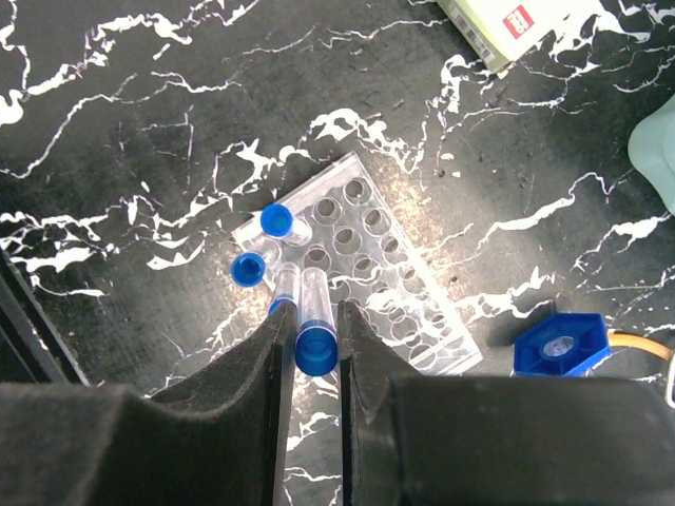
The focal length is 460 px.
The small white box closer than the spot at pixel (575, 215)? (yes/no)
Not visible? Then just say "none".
Yes.

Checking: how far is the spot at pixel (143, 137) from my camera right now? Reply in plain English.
It's 25.6 centimeters away.

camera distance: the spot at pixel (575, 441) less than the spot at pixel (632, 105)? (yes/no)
Yes.

